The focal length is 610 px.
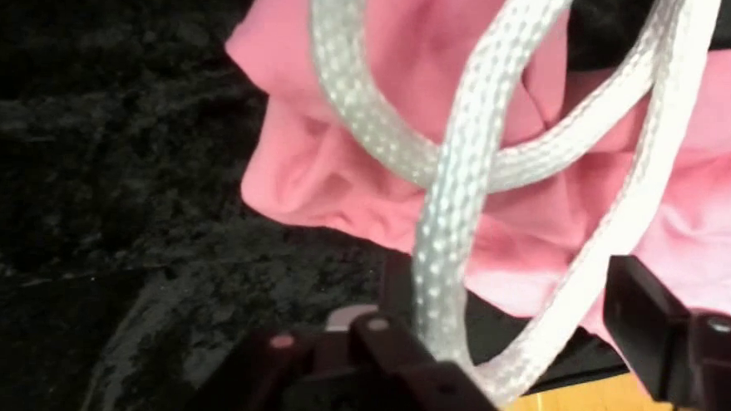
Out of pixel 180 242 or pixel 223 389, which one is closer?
pixel 223 389

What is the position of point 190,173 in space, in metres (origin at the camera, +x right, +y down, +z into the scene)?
(-0.072, -0.013, 0.256)

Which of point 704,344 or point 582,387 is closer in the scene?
point 704,344

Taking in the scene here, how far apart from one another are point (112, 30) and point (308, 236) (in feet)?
0.362

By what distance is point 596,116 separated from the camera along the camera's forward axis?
19.2 cm

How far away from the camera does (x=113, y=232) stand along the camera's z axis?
0.886 feet

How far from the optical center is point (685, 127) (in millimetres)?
188

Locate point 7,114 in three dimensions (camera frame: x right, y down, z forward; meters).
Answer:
(-0.138, -0.035, 0.245)

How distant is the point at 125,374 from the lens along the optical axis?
31.1 centimetres

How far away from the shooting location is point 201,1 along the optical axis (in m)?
0.221

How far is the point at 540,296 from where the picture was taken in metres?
0.254

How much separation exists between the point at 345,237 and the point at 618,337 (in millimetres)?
136

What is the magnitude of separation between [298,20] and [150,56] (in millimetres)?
85

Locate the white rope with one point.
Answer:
(459, 178)

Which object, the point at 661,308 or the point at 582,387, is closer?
the point at 661,308

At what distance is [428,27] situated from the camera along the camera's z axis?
0.587ft

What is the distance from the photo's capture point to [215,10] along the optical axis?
0.223 meters

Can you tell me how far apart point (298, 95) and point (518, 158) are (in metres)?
0.070
